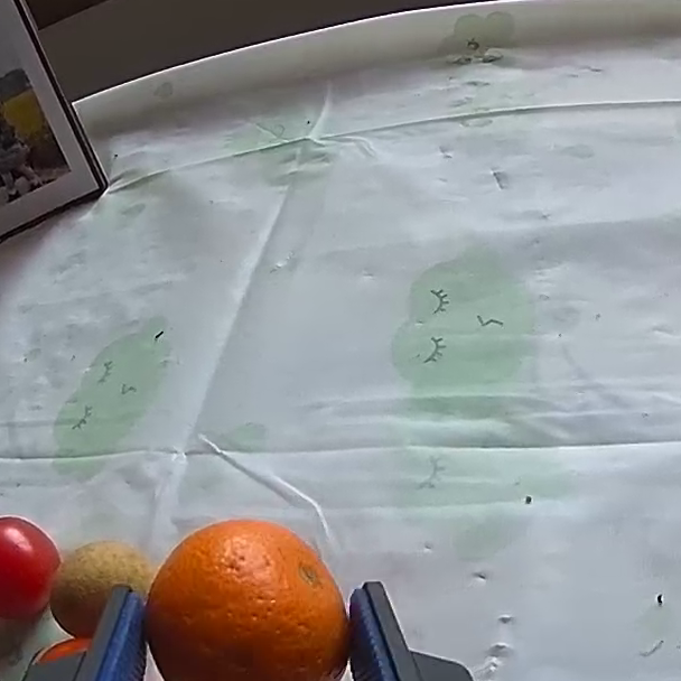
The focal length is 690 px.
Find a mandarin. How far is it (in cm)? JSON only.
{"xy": [246, 624], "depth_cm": 10.9}
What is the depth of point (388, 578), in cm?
15.6
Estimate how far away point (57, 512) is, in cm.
21.3
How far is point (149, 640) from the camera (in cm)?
11.8
